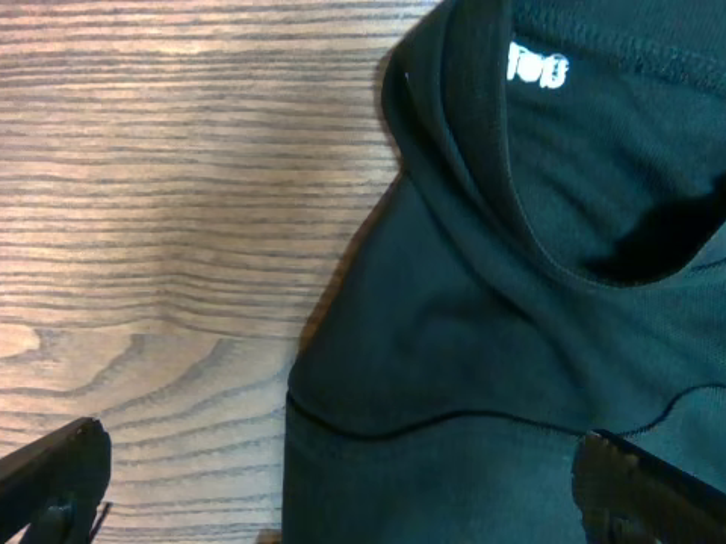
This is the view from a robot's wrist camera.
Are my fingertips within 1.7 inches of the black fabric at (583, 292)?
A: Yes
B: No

B

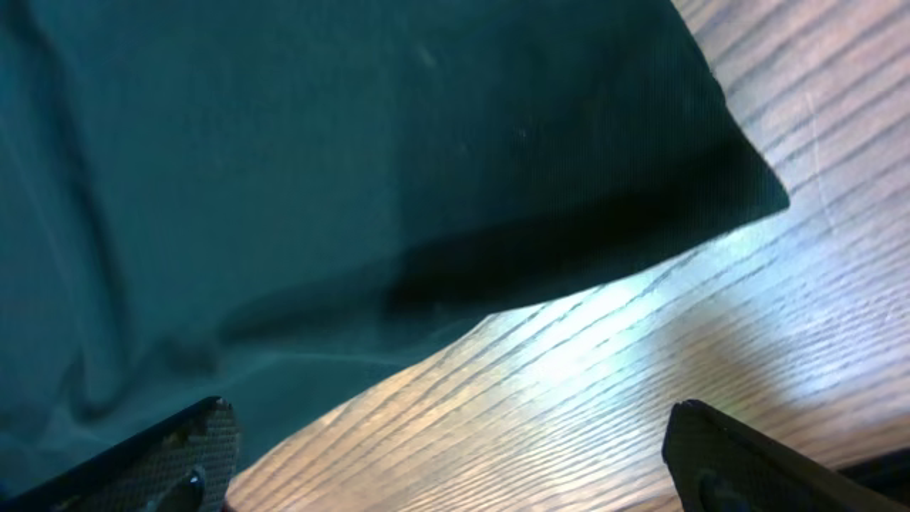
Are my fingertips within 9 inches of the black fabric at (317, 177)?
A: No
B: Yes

B

